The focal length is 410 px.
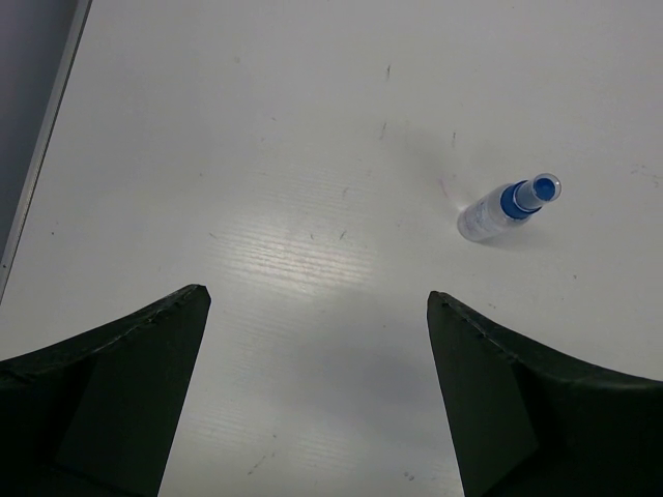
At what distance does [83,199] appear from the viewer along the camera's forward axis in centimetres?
37.2

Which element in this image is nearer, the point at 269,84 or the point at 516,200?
the point at 516,200

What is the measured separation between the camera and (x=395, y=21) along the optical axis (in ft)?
1.25

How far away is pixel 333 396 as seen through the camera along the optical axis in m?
0.35

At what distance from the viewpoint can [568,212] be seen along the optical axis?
35.8cm

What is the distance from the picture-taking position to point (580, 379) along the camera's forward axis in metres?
0.07

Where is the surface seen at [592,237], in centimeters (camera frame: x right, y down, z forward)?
(22.9, -1.3, 35.5)

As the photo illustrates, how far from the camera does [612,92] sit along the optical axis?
1.208 feet

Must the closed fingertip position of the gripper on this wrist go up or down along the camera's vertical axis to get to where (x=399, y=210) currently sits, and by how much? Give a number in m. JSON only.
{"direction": "up", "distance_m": 0.054}

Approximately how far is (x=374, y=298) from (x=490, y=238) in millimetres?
115

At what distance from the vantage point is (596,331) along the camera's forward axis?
1.136 ft

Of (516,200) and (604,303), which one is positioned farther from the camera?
(604,303)

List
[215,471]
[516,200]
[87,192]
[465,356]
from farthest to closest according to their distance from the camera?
[87,192] → [215,471] → [516,200] → [465,356]

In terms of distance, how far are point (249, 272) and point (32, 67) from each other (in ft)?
0.98

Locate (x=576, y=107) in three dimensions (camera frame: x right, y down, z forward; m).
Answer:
(0.224, -0.133, 0.368)

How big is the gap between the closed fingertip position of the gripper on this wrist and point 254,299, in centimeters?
21.9

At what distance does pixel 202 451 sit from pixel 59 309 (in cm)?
18.1

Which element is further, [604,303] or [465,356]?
[604,303]

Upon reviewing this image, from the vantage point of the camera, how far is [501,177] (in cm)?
36.3

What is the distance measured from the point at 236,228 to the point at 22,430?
30.8 cm

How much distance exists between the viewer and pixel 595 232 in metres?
0.35

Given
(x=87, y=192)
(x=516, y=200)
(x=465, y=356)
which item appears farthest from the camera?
(x=87, y=192)

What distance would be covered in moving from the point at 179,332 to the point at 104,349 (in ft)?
0.13

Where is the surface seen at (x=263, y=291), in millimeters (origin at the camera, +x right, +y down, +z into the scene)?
(-60, 35, 359)

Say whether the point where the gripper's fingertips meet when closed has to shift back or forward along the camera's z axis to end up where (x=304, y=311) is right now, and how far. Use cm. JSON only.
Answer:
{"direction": "forward", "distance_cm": 20.6}

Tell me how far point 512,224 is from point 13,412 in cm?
28.0

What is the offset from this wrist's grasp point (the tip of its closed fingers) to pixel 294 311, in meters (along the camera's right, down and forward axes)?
(-0.026, 0.035, 0.207)
